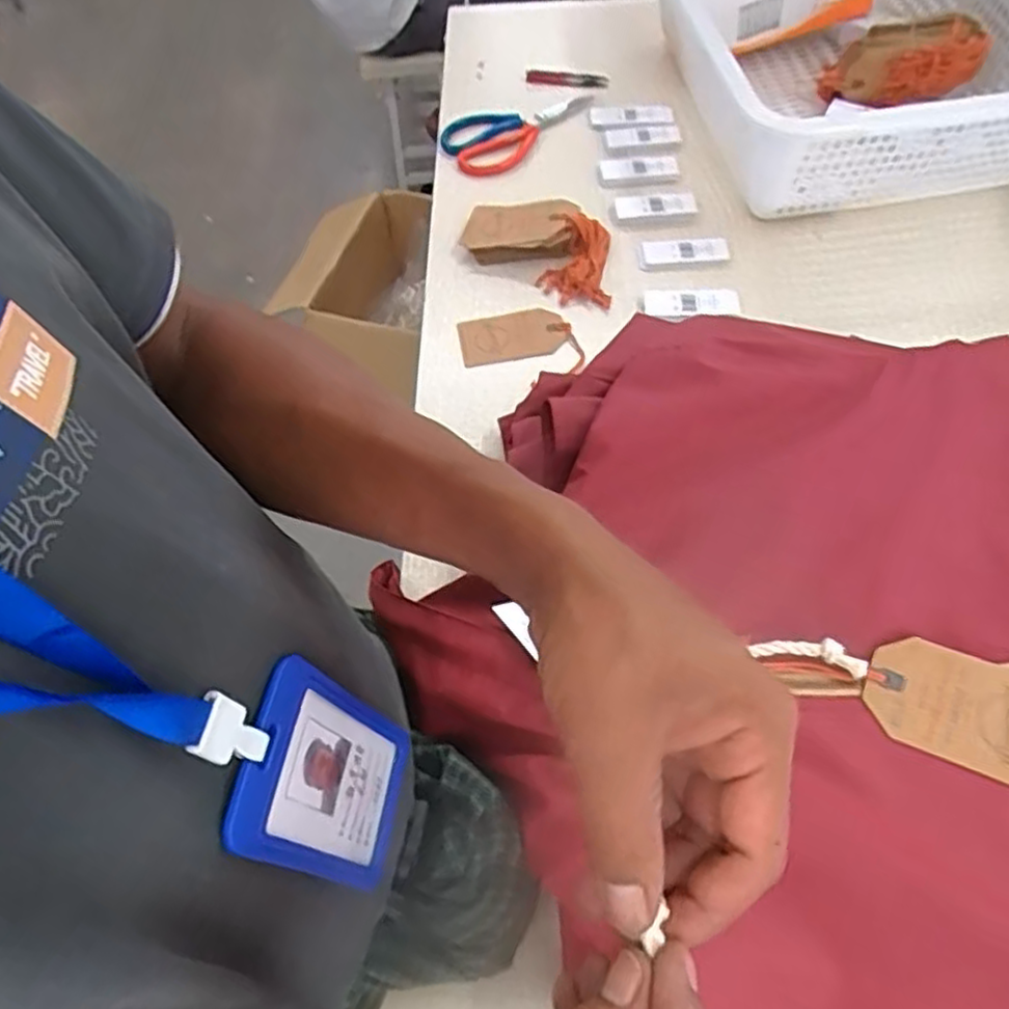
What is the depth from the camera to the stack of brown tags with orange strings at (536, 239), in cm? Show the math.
Edges: (464, 226), (611, 301)
True size across the view: about 16.5 cm
Size in pixels = sqrt((611 - 464)^2 + (301 - 226)^2) = 165 px
Focal length: about 730 px
Depth = focal length * true size / size in pixels = 730 * 16.5 / 165 = 73.0 cm
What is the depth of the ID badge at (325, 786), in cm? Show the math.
Edges: (301, 657), (247, 859)
True size across the view: about 8.5 cm
Size in pixels = sqrt((301 - 247)^2 + (859 - 657)^2) = 209 px
Depth = focal length * true size / size in pixels = 730 * 8.5 / 209 = 29.7 cm
